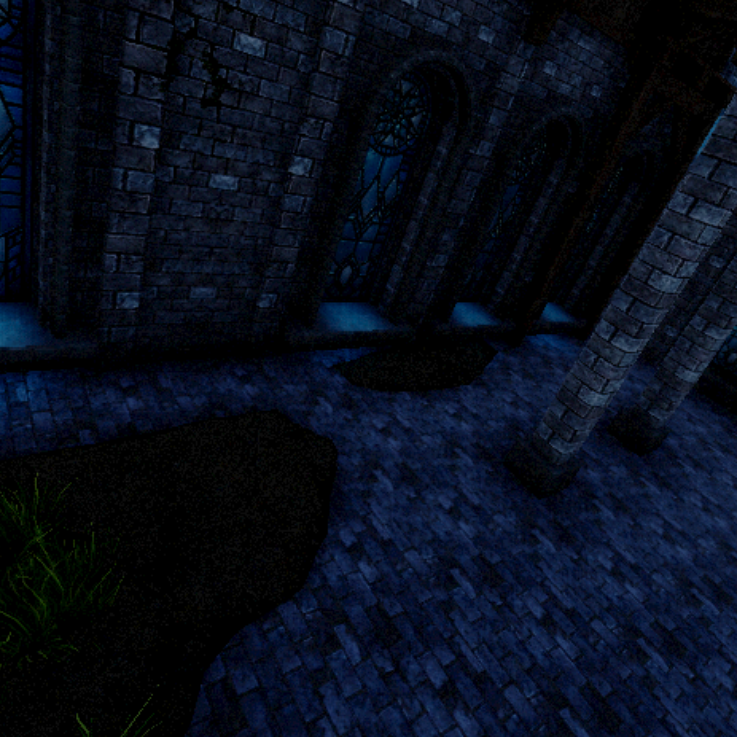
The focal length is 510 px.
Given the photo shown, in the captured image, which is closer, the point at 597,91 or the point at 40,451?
the point at 40,451

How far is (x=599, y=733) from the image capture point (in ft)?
15.3

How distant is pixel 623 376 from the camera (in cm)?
636

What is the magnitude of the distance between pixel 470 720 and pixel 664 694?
2.22m

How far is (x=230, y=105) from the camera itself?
5458 millimetres

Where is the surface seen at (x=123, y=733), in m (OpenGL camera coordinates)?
(-1.62, -2.40, -3.60)

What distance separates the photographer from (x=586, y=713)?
4.76 meters

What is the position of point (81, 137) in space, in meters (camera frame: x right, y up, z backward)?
(-2.81, 2.29, -4.92)

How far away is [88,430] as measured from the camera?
222 inches

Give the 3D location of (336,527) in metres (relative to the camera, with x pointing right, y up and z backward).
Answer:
(-0.33, -1.68, -5.60)

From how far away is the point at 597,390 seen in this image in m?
6.31

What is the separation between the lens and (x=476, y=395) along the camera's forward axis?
29.4 feet

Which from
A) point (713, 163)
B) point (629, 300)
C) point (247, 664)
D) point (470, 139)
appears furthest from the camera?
point (470, 139)

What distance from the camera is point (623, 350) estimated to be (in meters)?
6.03

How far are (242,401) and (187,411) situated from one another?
0.74 m

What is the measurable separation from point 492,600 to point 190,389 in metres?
4.38

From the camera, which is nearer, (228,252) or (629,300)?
(629,300)

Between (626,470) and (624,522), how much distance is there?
4.71 feet

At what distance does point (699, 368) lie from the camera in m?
8.17

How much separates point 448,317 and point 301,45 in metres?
5.32

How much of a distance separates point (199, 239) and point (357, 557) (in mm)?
4121

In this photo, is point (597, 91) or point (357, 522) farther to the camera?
point (597, 91)

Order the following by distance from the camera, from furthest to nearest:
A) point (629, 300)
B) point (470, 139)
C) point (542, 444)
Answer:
point (470, 139)
point (542, 444)
point (629, 300)
